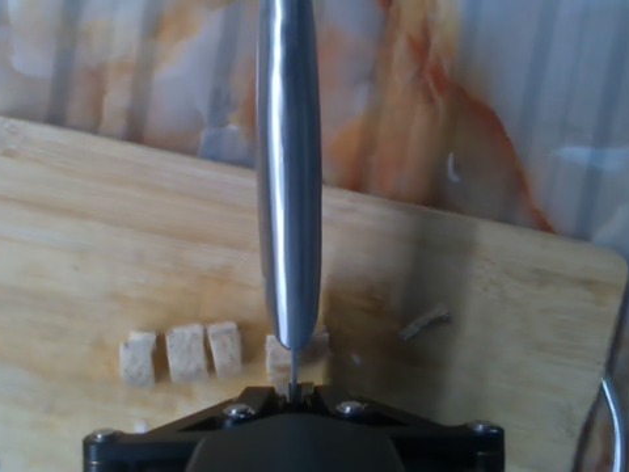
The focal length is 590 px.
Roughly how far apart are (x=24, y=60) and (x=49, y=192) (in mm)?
70

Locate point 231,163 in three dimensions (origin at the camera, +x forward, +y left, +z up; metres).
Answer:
(0.307, 0.043, 0.038)

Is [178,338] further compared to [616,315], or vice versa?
[616,315]

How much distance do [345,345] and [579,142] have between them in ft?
0.532

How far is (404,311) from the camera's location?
0.300m

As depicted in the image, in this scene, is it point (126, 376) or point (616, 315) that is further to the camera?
point (616, 315)

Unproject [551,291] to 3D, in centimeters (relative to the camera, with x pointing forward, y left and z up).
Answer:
(30.2, -11.9, -2.8)

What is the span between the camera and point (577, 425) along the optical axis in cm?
30.8

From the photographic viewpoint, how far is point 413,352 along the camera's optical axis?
0.301 m

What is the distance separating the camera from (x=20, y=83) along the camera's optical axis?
11.79 inches

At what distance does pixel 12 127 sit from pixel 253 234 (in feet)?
0.416

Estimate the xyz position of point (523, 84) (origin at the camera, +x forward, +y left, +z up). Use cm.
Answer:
(31.0, -10.9, 7.9)

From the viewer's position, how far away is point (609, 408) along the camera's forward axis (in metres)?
0.317

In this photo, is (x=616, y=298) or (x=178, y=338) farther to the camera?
(x=616, y=298)

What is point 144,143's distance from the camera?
304mm

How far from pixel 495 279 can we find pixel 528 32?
12.9cm

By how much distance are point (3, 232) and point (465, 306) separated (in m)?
0.232

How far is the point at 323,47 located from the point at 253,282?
0.411 ft

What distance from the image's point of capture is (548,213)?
316 millimetres

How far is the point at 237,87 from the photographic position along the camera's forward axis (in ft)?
0.998

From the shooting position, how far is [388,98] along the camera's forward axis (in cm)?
30.7
